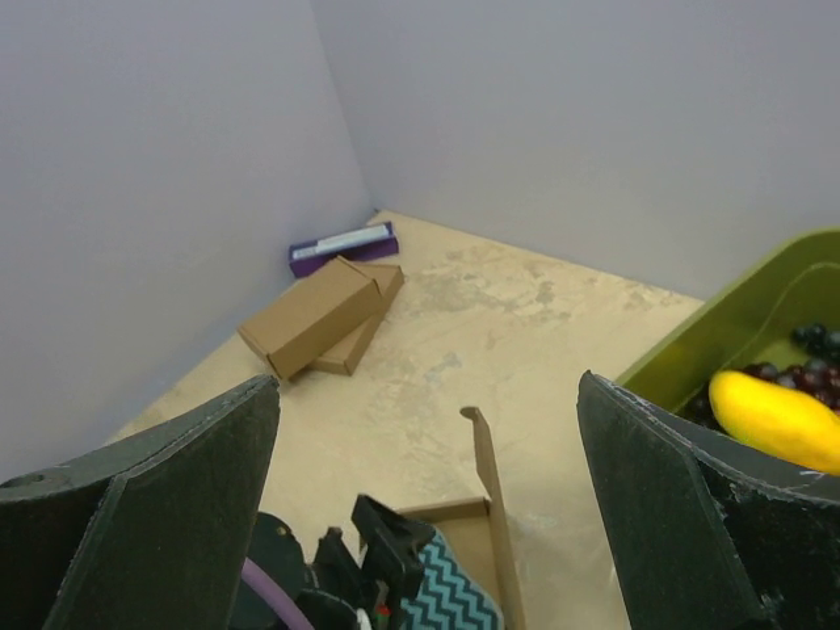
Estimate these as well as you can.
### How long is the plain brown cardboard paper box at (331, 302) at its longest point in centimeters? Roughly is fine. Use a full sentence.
At full length, the plain brown cardboard paper box at (331, 302) measures close to 18cm.

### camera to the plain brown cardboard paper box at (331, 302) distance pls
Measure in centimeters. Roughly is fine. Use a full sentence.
The camera sees the plain brown cardboard paper box at (331, 302) at a depth of 71cm.

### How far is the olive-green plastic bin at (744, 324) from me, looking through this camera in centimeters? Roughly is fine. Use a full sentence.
The olive-green plastic bin at (744, 324) is at a depth of 51cm.

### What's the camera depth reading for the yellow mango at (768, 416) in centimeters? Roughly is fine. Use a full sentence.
The yellow mango at (768, 416) is at a depth of 43cm.

